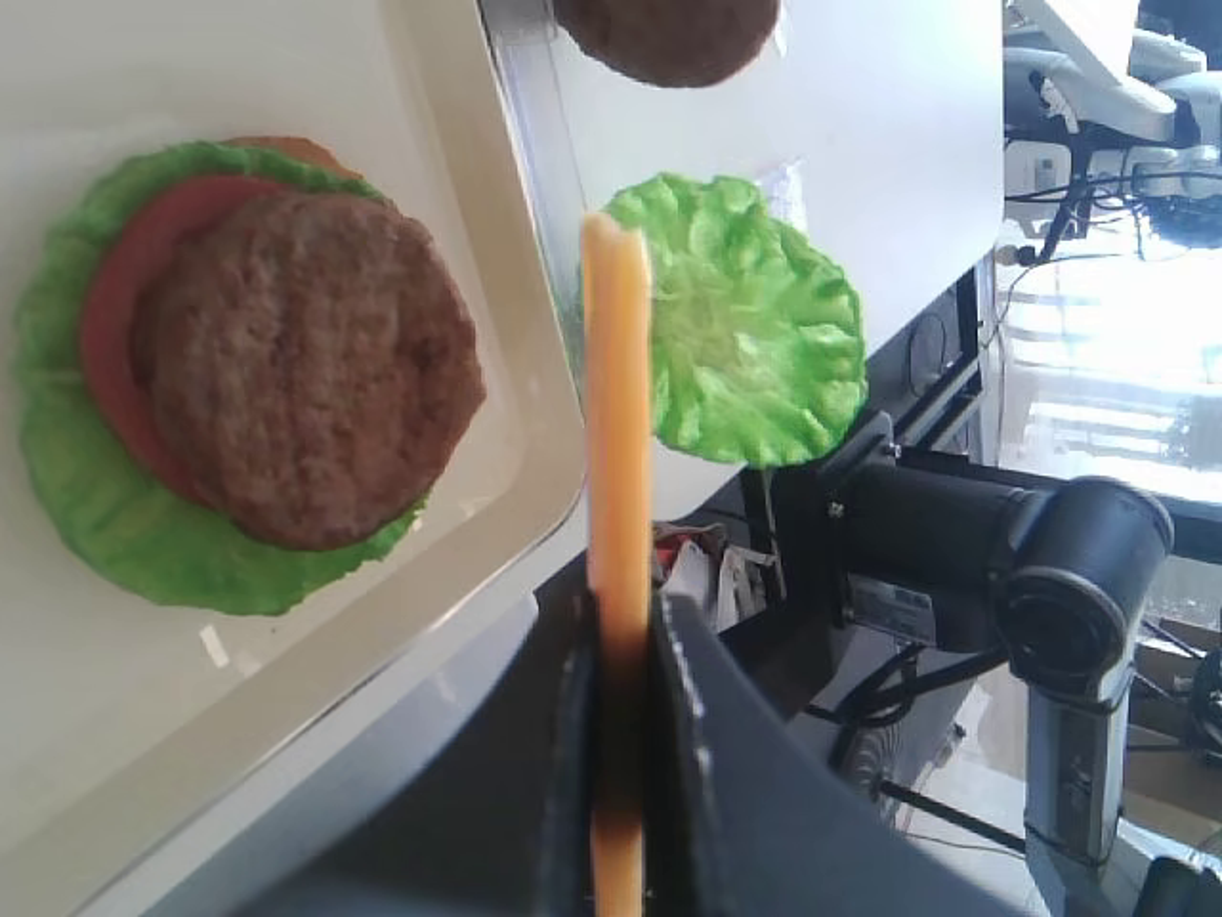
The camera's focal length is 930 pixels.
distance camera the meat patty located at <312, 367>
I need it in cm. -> 23 centimetres
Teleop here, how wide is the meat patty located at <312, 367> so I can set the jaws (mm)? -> 82 millimetres
